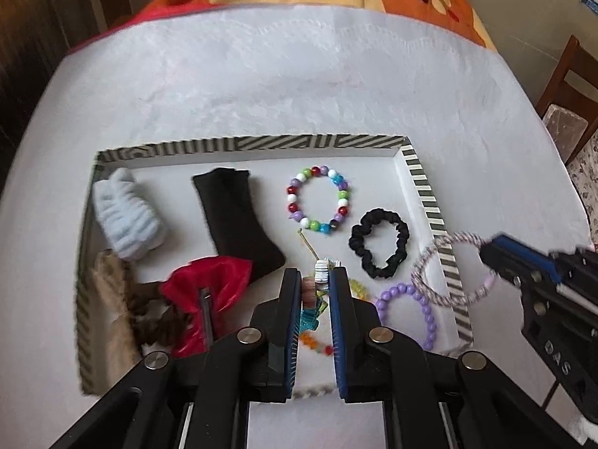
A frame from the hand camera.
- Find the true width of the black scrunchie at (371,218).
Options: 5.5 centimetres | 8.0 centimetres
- 5.5 centimetres
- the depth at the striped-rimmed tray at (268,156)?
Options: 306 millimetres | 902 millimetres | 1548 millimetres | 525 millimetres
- 306 millimetres
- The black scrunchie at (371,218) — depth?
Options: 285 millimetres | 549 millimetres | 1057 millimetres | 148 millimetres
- 285 millimetres
